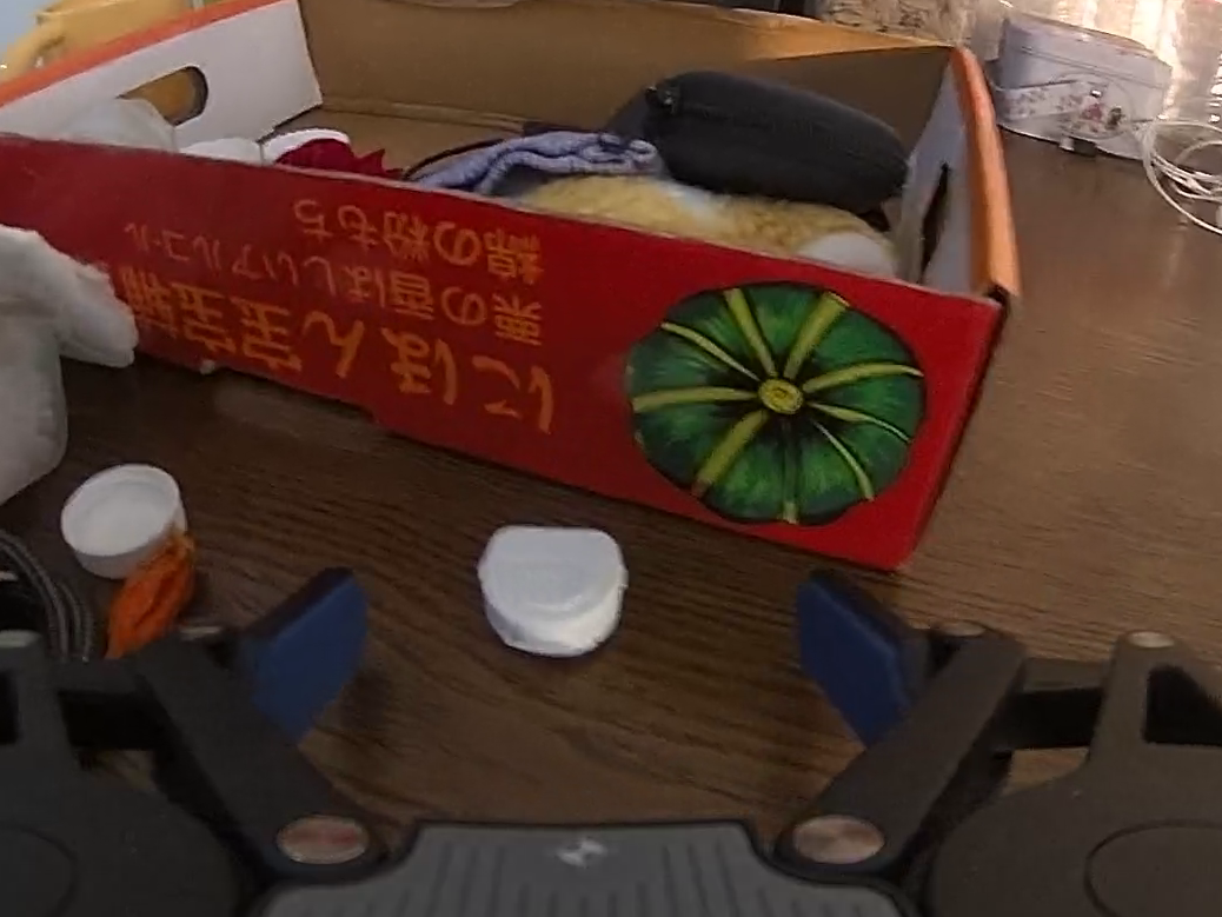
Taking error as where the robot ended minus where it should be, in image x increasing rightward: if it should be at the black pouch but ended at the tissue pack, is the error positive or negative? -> Negative
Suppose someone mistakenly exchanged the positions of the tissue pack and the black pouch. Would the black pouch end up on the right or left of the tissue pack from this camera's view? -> Left
